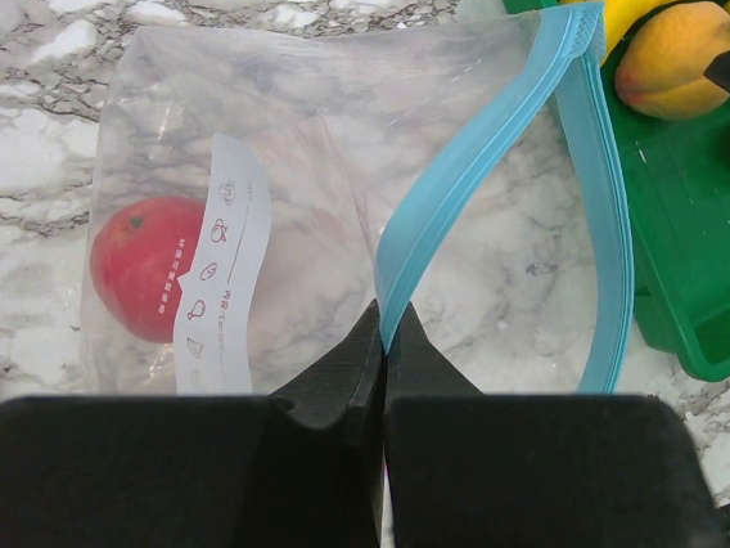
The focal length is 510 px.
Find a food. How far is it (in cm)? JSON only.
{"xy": [144, 246], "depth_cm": 24.6}
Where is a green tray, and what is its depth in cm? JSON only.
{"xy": [726, 239], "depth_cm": 39.7}
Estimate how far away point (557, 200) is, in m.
0.372
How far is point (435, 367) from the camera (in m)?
0.093
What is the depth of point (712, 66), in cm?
26.5
